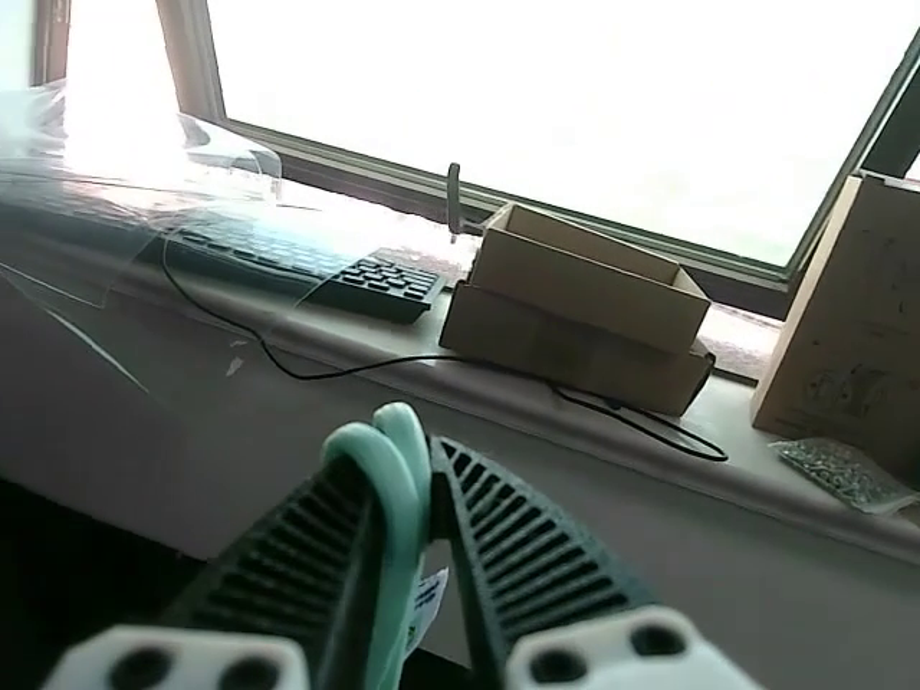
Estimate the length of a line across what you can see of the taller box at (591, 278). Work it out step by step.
True size ≈ 15.5 cm
Opposite edges: (483, 240), (702, 317)
Apparent size = √((702 − 483)² + (317 − 240)²) = 232 px
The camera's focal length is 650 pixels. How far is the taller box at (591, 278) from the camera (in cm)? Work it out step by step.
Distance = focal length × true size / apparent size = 650 × 15.5 / 232 = 43.4 cm
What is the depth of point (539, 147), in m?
0.931
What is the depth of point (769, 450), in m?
0.457
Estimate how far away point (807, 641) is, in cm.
44.9
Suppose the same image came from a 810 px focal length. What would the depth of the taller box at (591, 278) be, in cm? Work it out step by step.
Distance = focal length × true size / apparent size = 810 × 15.5 / 232 = 54.1 cm
